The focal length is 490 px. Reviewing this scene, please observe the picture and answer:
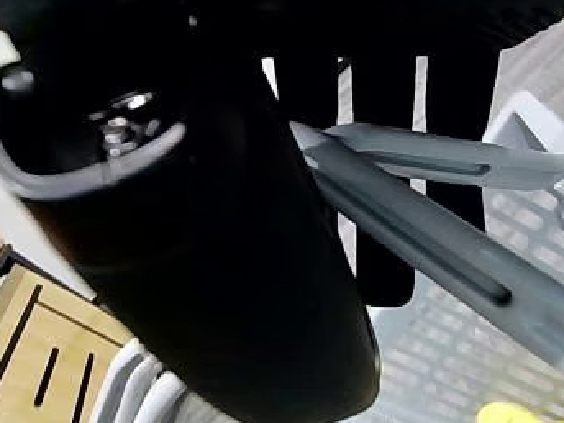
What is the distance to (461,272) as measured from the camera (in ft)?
0.263

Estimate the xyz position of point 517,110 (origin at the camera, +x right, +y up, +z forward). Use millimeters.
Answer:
(126, 55, 253)

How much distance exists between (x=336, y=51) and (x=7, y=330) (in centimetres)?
130.5

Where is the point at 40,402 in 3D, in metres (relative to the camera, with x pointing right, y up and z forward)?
(-0.495, -0.395, 1.105)

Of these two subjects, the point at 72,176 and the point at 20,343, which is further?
the point at 20,343

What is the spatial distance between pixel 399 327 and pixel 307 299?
273 mm

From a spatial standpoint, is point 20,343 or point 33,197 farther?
point 20,343

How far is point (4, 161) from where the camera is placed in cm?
5.6

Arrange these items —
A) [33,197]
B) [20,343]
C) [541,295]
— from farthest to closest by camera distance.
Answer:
[20,343] → [541,295] → [33,197]

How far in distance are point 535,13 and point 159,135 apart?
49 millimetres

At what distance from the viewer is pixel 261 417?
0.268 ft

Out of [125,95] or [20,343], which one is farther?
[20,343]

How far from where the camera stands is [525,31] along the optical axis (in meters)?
0.067

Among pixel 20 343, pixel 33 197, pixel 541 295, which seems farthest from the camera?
pixel 20 343

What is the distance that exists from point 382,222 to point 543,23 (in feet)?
0.125

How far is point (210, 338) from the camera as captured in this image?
0.214 ft

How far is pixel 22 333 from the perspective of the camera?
1.209 m

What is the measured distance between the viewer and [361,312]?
0.263 ft

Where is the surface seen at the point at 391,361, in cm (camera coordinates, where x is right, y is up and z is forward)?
(7.3, -9.9, 32.4)

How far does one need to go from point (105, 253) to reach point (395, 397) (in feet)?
1.011

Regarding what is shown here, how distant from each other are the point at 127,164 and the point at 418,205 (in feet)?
0.161

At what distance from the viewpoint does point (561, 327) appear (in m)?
0.078

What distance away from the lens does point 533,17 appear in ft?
0.202
